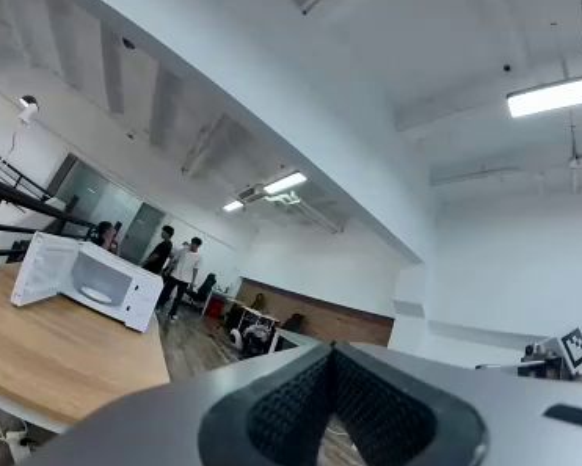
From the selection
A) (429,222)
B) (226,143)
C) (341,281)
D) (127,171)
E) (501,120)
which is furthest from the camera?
(127,171)

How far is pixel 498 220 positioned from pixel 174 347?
14.532 feet

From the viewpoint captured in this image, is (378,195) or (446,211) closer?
(378,195)

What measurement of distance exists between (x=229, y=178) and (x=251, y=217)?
1.575 meters

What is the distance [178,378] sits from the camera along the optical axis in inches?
85.85

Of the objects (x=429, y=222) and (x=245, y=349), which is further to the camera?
(x=245, y=349)

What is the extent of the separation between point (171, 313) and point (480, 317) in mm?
5004

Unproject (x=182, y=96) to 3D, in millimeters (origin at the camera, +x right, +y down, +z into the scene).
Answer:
(-1985, -2385, 3754)

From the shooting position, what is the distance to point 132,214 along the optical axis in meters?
6.269

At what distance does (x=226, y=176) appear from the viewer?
5708mm

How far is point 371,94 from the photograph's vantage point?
6.876 feet

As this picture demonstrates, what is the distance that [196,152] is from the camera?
4.953m

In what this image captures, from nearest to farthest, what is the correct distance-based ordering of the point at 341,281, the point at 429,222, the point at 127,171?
the point at 429,222 < the point at 341,281 < the point at 127,171

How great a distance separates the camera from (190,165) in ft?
18.890

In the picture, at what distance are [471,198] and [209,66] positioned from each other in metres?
3.133

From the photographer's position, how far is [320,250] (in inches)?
182.26

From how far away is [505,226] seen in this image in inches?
78.83

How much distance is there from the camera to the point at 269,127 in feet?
4.996

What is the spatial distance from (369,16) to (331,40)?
0.420 metres

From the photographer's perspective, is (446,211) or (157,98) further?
(157,98)

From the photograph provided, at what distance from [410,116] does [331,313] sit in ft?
10.161

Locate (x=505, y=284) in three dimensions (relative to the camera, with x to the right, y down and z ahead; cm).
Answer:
(216.1, 55.9, 180.1)

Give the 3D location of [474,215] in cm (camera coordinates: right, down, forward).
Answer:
(222.8, -20.2, 236.5)
